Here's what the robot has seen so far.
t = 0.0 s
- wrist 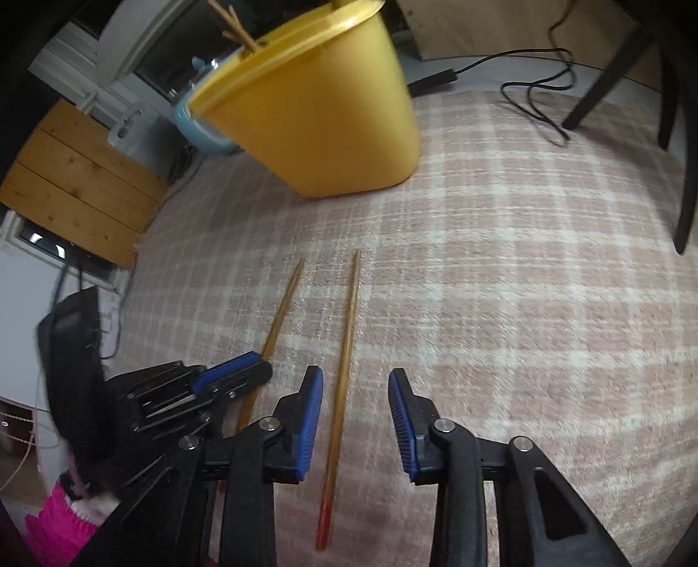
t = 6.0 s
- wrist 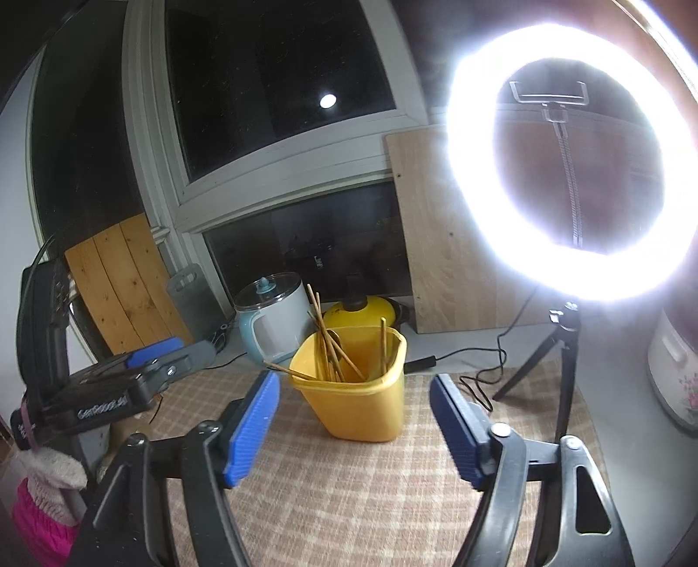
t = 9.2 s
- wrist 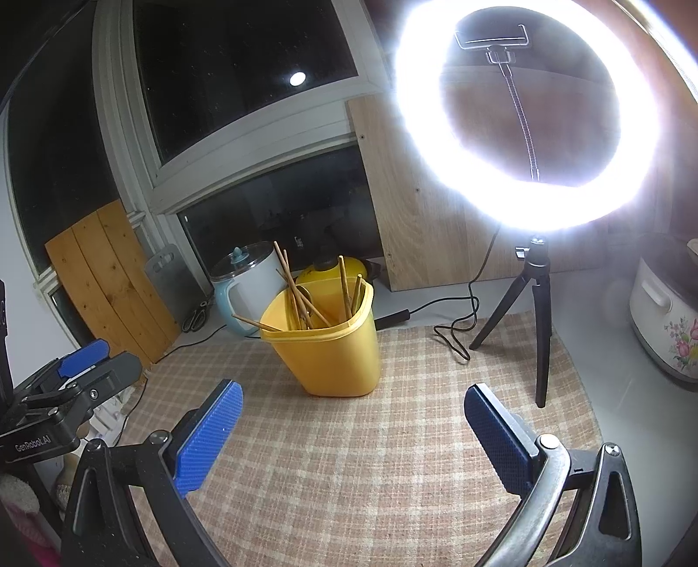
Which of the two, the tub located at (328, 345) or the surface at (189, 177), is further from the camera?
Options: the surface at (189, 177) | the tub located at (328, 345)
the surface at (189, 177)
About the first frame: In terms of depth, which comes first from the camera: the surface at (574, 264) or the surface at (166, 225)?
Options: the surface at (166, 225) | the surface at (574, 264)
the surface at (574, 264)
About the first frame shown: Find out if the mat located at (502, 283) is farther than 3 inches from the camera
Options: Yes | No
Yes
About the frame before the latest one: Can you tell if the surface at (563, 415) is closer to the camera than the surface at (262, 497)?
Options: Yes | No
Yes
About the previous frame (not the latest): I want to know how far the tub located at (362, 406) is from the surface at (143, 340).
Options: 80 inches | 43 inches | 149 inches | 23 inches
23 inches
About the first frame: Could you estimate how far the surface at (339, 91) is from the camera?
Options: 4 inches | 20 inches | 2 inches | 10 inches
4 inches
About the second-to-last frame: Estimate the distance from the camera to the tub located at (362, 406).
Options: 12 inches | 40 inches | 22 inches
12 inches
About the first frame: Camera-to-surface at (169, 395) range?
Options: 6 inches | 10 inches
6 inches
